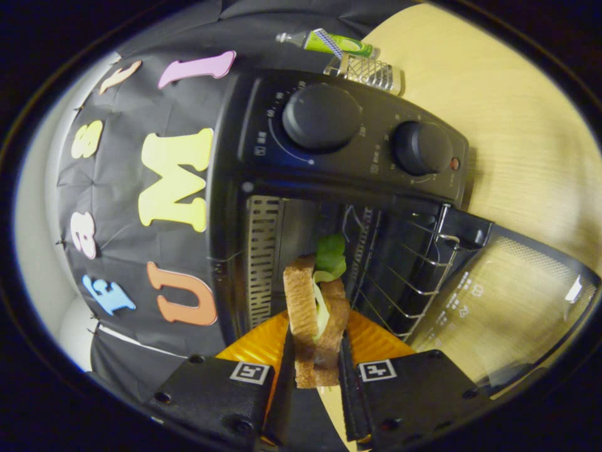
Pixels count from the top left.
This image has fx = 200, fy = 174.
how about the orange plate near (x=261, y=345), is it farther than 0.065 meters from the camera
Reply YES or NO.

YES

